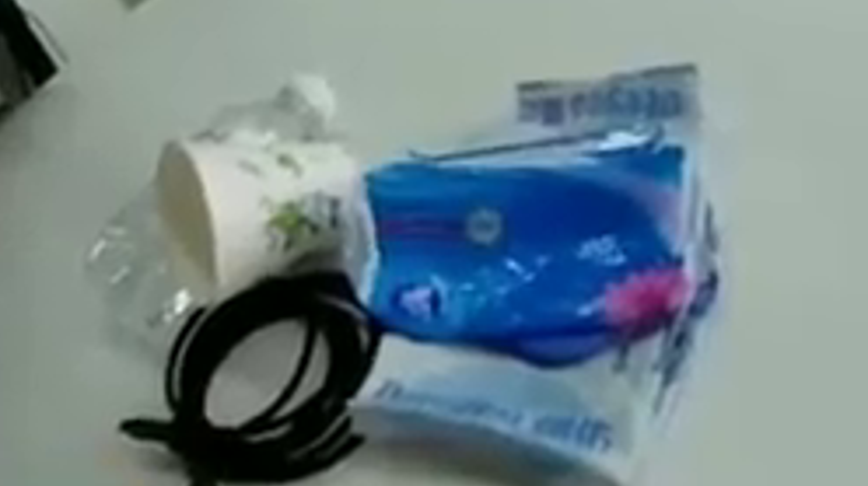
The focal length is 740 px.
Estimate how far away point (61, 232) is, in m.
0.462
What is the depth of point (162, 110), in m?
0.549
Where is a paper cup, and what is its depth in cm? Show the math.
Pixel: (246, 208)
Endpoints: (259, 138), (259, 281)
Size in the image = 281 - 138 = 143 px
Physical size ~ 6.3 cm
Distance = focal length * physical size / size in the image = 740 * 6.3 / 143 = 32.6 cm
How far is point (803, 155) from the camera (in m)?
0.326
